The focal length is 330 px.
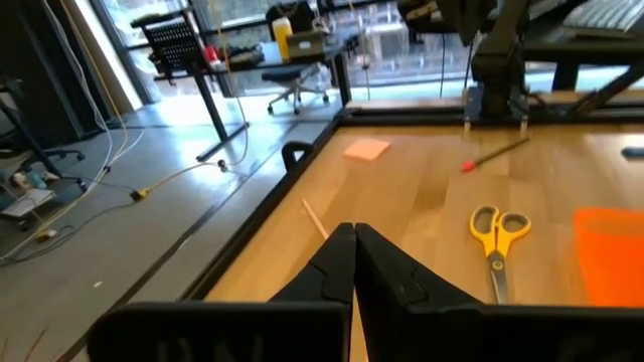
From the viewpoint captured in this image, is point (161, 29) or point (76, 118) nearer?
point (161, 29)

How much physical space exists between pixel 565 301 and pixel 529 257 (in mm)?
65

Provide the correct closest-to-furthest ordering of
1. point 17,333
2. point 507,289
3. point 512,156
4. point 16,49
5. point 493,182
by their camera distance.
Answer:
1. point 507,289
2. point 493,182
3. point 512,156
4. point 17,333
5. point 16,49

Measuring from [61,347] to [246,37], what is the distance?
328.7 centimetres

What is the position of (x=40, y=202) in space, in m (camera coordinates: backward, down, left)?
(-2.451, 0.138, 2.162)

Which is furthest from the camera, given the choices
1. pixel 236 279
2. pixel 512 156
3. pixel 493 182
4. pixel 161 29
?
pixel 161 29

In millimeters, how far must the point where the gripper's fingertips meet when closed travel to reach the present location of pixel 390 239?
381

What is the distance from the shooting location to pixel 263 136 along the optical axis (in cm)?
303.7

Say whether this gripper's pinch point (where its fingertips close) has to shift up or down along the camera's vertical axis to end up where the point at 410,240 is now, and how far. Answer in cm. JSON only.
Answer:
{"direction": "down", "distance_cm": 6.2}

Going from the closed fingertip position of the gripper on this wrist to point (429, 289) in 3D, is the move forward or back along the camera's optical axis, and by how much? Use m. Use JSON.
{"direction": "back", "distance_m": 0.046}

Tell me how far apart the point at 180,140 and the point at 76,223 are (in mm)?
1271

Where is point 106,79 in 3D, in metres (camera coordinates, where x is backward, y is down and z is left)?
(-4.128, -1.339, 2.799)

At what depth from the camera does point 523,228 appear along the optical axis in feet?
1.42

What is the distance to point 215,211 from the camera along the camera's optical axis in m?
2.14

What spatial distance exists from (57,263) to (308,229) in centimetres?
223.5

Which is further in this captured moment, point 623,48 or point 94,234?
point 94,234

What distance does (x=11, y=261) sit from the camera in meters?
2.12

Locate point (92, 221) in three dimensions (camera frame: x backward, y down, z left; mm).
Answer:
(-2345, 271, 1692)

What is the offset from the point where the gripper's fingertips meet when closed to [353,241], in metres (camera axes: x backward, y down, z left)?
(0.021, -0.003, 0.002)

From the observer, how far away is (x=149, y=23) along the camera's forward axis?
7.091 ft

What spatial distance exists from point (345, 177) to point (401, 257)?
1.841ft

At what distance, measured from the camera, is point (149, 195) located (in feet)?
8.24

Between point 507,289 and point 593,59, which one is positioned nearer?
point 507,289

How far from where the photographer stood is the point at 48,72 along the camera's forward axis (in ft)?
11.46

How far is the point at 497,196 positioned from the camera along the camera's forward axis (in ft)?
1.66

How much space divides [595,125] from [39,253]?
288.6 centimetres

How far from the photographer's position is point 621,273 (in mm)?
355
